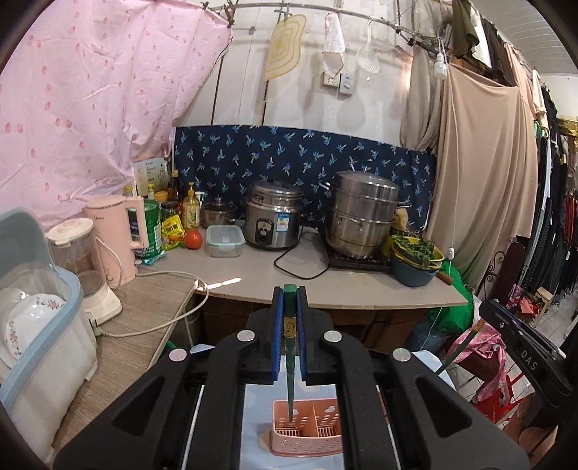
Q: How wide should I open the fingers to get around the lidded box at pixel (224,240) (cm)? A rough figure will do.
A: Around 15 cm, I'd say.
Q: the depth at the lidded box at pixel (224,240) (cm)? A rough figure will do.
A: 81 cm, roughly.
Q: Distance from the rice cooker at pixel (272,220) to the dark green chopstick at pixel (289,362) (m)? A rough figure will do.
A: Straight line: 0.75 m.
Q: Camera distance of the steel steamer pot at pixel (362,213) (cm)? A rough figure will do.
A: The steel steamer pot at pixel (362,213) sits about 78 cm away.
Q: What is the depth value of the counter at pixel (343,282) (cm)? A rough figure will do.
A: It's 77 cm away.
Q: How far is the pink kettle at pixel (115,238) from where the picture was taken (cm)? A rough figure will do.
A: About 47 cm from the camera.
